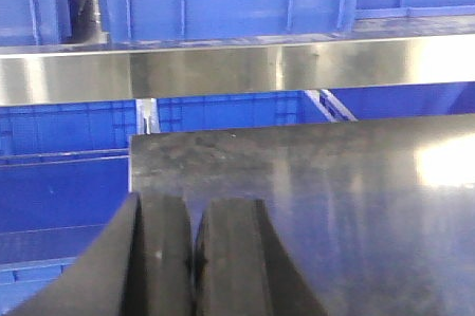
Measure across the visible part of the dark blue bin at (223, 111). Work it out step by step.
Real size ≈ 41.8 cm
Edge pixels: (157, 115), (319, 106)
Size in pixels = sqrt((319 - 157)^2 + (115 - 106)^2) = 162 px
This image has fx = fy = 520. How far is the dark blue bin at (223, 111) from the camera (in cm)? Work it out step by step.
Depth = focal length * real size / size in pixels = 520 * 41.8 / 162 = 134.2 cm
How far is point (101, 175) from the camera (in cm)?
113.5
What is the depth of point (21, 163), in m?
1.106
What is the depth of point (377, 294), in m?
0.376
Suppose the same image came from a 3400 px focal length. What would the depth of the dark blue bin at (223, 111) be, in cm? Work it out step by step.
Depth = focal length * real size / size in pixels = 3400 * 41.8 / 162 = 877.3 cm
